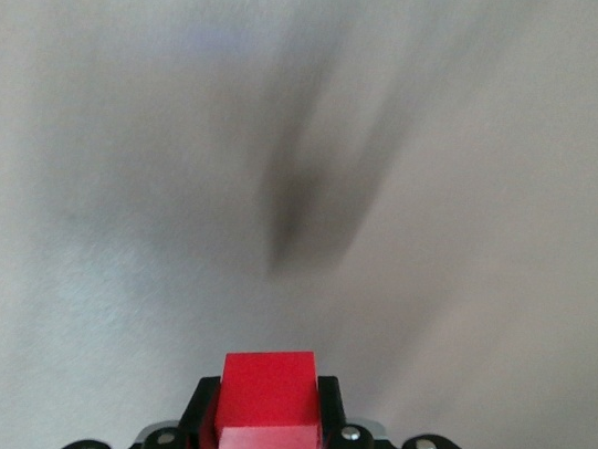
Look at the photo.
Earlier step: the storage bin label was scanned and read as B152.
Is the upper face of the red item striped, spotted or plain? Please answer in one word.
Plain
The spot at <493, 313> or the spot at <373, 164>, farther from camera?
The spot at <493, 313>
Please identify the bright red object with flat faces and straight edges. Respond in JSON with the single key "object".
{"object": "block"}
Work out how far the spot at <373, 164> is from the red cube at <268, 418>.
Approximately 4.7 inches
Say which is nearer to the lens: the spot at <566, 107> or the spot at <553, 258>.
The spot at <566, 107>
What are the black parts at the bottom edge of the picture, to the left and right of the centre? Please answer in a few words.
Parts of the gripper
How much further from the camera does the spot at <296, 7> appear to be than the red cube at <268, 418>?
Approximately 1.2 inches
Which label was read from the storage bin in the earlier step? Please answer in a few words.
Bin label B152
